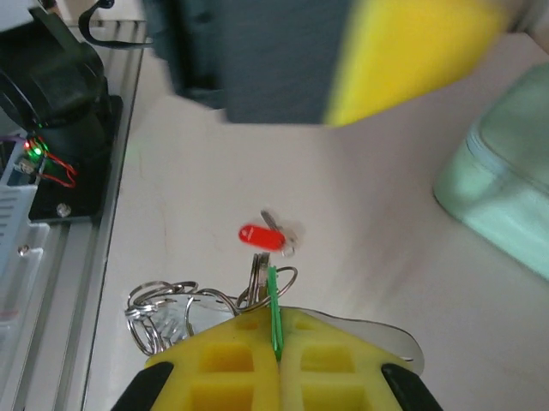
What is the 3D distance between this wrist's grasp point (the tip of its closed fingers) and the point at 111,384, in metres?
0.240

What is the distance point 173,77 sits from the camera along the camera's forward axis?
9.9cm

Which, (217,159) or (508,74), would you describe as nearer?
(217,159)

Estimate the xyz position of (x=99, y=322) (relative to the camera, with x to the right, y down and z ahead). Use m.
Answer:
(-0.151, 0.102, 0.291)

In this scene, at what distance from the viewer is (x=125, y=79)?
48.8cm

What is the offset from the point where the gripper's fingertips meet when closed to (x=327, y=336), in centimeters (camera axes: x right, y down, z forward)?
(1.1, -0.5, -2.0)

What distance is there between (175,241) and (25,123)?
0.552ft

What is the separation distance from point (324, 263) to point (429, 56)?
0.280 m

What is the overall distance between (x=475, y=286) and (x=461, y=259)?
30 millimetres

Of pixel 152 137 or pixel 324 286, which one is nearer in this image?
pixel 324 286

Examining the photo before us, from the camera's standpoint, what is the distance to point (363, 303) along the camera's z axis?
1.031 ft

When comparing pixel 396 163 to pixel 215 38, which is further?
pixel 396 163

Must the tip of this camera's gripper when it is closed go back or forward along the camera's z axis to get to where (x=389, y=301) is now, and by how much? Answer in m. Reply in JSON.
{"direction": "forward", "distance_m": 0.222}

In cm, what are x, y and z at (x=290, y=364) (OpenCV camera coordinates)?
(0.3, 3.0, 6.3)

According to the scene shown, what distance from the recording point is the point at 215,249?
33.8 cm

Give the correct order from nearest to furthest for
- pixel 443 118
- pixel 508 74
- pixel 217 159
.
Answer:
pixel 217 159, pixel 443 118, pixel 508 74

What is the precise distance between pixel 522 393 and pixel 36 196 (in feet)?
1.605

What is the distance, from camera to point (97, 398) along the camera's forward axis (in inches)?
10.18

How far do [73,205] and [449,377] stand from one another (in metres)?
0.387

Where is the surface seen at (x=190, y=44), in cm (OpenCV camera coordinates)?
(-2.3, -4.6, 9.4)

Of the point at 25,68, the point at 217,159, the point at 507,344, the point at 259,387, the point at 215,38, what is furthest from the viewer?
the point at 217,159

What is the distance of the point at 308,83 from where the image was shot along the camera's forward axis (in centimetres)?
7.6

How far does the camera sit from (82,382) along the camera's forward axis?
26.5 centimetres

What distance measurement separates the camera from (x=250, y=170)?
0.400 m

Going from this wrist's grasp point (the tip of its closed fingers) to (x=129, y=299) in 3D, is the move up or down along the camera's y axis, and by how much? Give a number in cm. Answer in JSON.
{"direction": "down", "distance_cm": 4.9}

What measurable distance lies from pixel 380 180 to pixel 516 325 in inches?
7.72

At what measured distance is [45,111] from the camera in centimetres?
28.7
